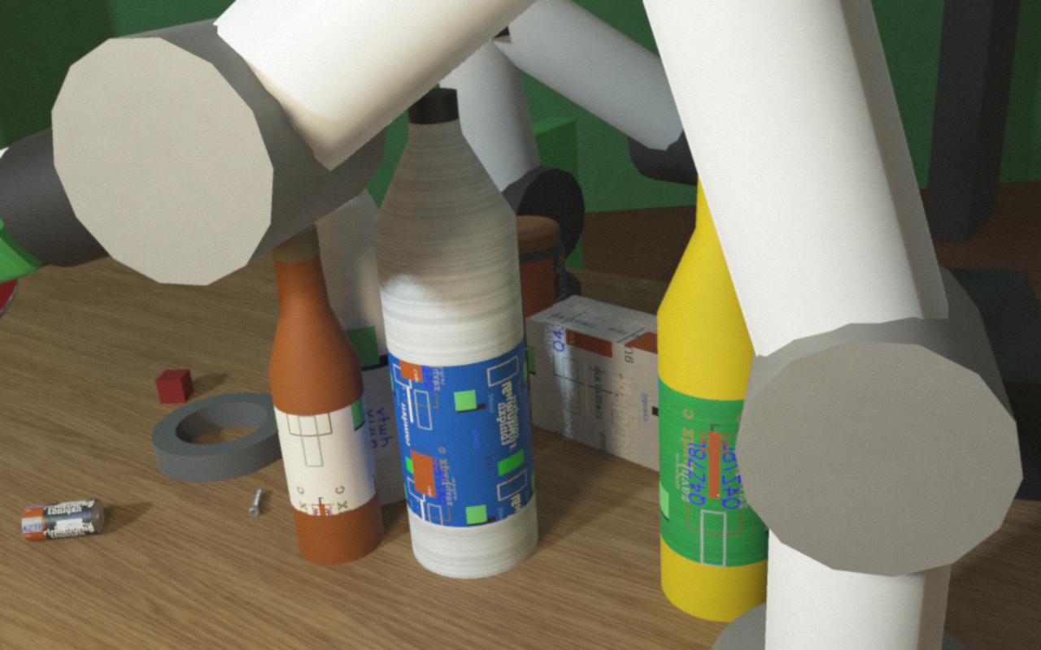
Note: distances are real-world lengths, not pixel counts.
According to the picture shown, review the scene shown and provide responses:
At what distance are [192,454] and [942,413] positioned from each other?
1.949 ft

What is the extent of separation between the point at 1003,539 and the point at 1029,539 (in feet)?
0.05

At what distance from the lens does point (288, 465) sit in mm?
664

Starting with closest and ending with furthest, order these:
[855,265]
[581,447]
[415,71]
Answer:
[855,265] < [415,71] < [581,447]

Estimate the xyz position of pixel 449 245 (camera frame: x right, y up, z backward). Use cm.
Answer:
(-4.1, 4.6, -57.1)

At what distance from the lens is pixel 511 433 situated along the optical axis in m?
0.63

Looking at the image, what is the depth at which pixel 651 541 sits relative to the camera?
2.240ft

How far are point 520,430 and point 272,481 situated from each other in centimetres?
25.5

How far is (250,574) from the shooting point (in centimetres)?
67.8

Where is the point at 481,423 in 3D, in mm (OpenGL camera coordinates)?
(-24, -61, -617)

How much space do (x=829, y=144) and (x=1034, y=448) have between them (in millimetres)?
419

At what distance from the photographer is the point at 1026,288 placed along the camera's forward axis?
2.690ft

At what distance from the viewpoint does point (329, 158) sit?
1.465ft

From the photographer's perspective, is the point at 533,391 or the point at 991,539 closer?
the point at 991,539

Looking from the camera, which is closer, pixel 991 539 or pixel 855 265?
pixel 855 265

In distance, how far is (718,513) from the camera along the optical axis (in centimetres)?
57.3

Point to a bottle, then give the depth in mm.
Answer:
(456, 350), 596 mm

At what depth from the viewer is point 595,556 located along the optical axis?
67.1 cm
